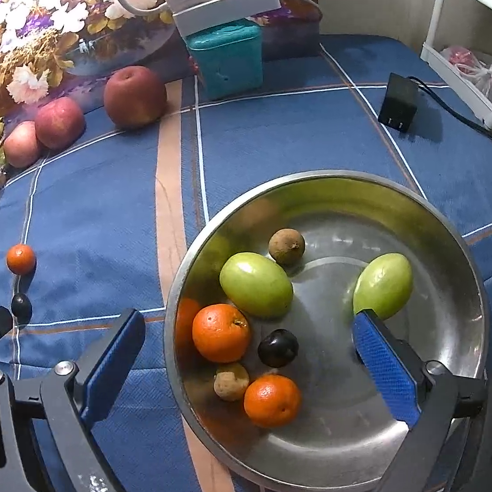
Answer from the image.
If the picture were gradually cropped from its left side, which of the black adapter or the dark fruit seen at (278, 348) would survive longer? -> the black adapter
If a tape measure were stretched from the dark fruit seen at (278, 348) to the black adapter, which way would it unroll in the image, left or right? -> right
